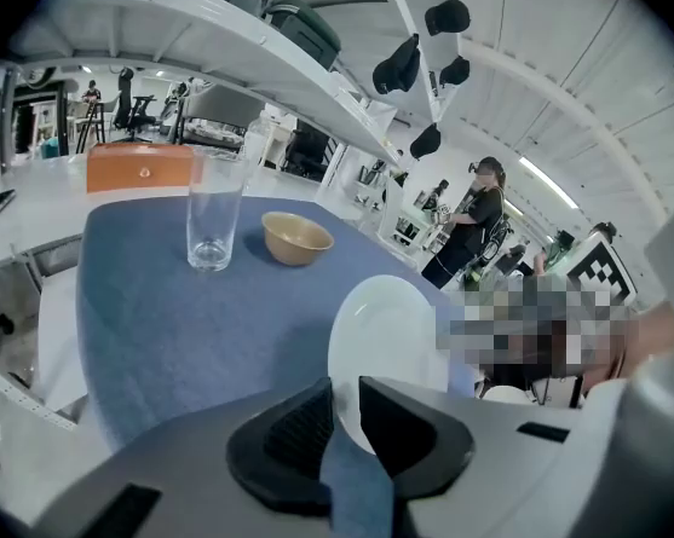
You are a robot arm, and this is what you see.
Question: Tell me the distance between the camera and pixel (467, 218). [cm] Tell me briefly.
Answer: Roughly 116.3cm.

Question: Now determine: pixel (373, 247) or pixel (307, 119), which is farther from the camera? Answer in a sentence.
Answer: Pixel (307, 119), it's more distant.

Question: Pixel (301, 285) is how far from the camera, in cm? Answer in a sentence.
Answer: I'd estimate 25.1cm.

